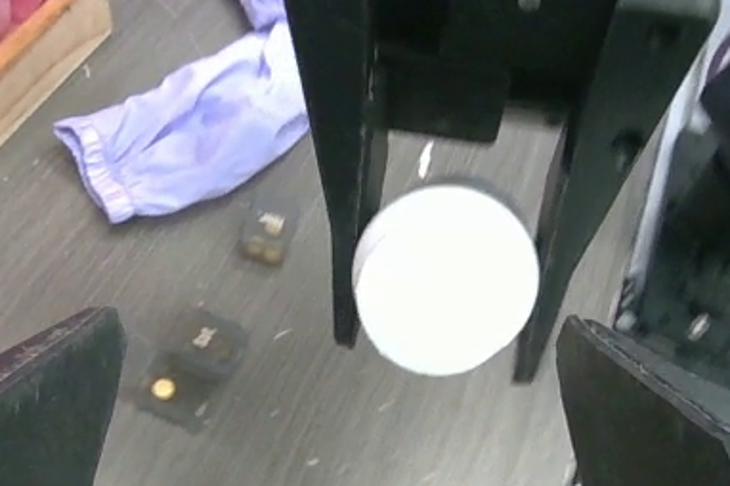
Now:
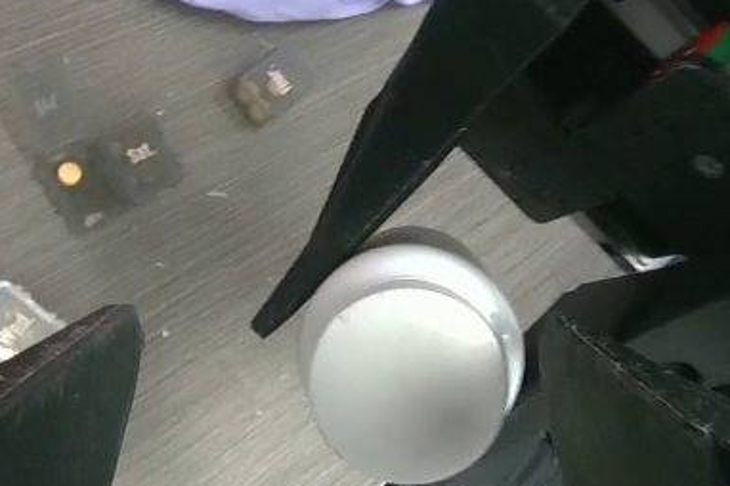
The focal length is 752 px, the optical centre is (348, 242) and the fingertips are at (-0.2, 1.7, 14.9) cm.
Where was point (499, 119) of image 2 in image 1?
[410, 90]
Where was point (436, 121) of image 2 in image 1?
[345, 95]
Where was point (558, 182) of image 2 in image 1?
[474, 96]
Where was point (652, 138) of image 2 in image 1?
[497, 15]
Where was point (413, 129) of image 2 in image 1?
[336, 111]
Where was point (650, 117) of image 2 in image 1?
out of view
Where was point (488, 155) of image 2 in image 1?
[419, 119]
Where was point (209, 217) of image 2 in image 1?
[288, 354]
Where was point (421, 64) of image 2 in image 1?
[310, 69]
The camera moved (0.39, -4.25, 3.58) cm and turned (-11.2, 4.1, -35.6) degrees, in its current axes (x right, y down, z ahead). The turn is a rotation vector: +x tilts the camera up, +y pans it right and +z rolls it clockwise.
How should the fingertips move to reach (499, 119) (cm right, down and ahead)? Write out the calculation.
In image 1: (410, 90)
Lens distortion: small
With the camera's turn undone = (410, 90) rotated by (11.2, -4.1, 35.6) degrees = (487, -7)
Parallax in y = -7 - 119 = -126 px
Pixels from centre = -7 - 242 = -249 px
Depth = (focal length * move down - pixels from centre * move ahead) / parallax = (752 * (-4.25) - (-249) * 3.58) / (-126) = (-3196 - (-891.42)) / (-126) = -2304.58 / (-126) = 18.3 cm
Right of the camera = (x - centre x) * depth / focal length = (499 - 348) * 18.3 / 752 = 3.7 cm
Down from the camera = (y - centre y) * depth / focal length = (119 - 242) * 18.3 / 752 = -3.0 cm
From the fingertips = (right, down, depth) - fingertips = (3.7, -3.0, 18.3) - (-0.2, 1.7, 14.9) = (3.9, -4.7, 3.4) cm
If I closed now, would that point be between the fingertips? no
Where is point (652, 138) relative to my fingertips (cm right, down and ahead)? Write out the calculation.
In image 1: (497, 15)
Lens distortion: small
With the camera's turn undone = (497, 15) rotated by (11.2, -4.1, 35.6) degrees = (607, -18)
Parallax in y = -18 - 138 = -156 px
Pixels from centre = -18 - 242 = -260 px
Depth = (focal length * move down - pixels from centre * move ahead) / parallax = (752 * (-4.25) - (-260) * 3.58) / (-156) = (-3196 - (-930.8)) / (-156) = -2265.2 / (-156) = 14.5 cm
Right of the camera = (x - centre x) * depth / focal length = (652 - 348) * 14.5 / 752 = 5.9 cm
Down from the camera = (y - centre y) * depth / focal length = (138 - 242) * 14.5 / 752 = -2.0 cm
From the fingertips = (right, down, depth) - fingertips = (5.9, -2.0, 14.5) - (-0.2, 1.7, 14.9) = (6.1, -3.7, -0.4) cm
If I closed now, would that point be between the fingertips? no
